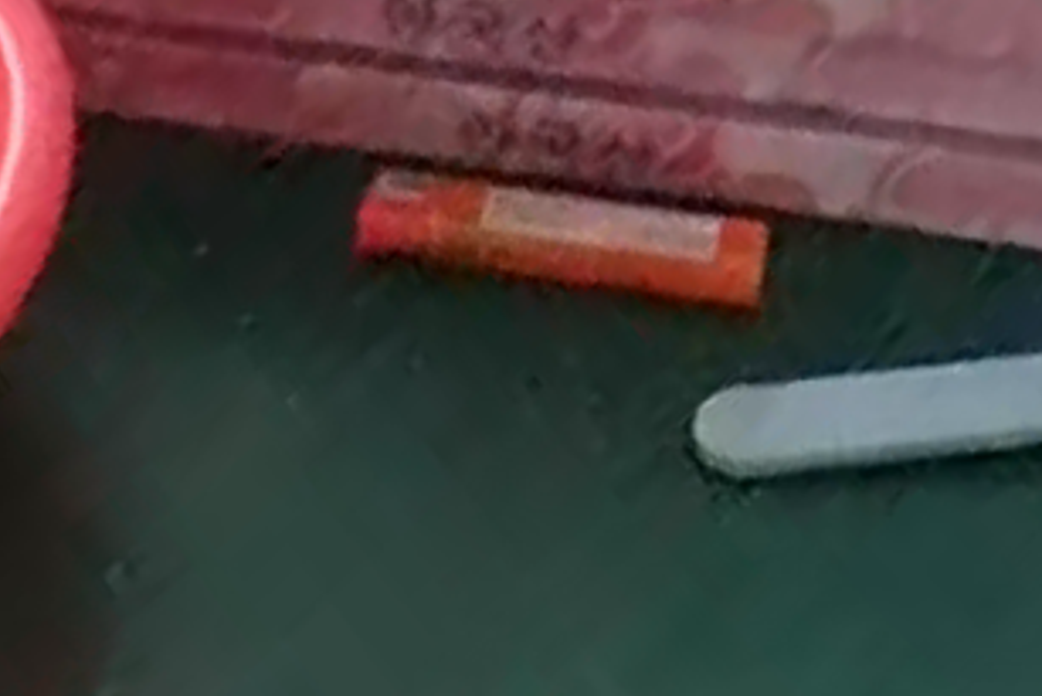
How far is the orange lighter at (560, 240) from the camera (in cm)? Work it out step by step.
Endpoints: (356, 209), (764, 268)
Actual size ≈ 8.4 cm
Size in the image = √((764 - 356)² + (268 - 209)²) = 412 px
Focal length ≈ 2130 px
Depth = focal length · actual size / size in the image = 2130 · 8.4 / 412 = 43.4 cm
